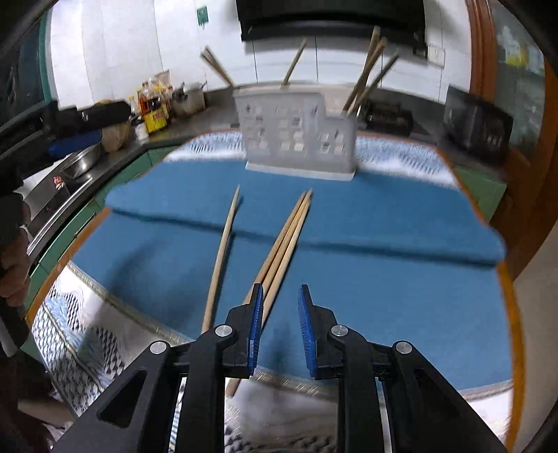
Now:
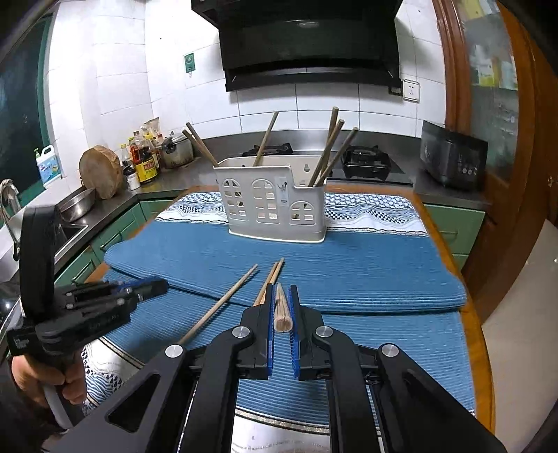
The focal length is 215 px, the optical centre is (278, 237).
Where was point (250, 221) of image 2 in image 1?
[272, 153]
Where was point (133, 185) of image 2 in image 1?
[140, 135]
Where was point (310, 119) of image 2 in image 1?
[330, 72]
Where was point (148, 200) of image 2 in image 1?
[156, 149]
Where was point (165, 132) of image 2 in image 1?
[175, 84]
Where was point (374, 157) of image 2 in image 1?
[396, 114]
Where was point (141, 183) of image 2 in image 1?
[150, 133]
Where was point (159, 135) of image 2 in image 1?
[169, 87]
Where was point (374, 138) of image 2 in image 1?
[396, 97]
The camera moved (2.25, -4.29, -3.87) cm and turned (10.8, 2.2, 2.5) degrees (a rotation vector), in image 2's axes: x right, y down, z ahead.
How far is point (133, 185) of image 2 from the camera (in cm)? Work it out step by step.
In image 1: (140, 135)
Lens distortion: too large to triangulate
Depth ~ 90.9 cm
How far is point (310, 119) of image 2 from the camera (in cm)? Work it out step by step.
In image 1: (330, 72)
Lens distortion: too large to triangulate
Depth ~ 100.5 cm
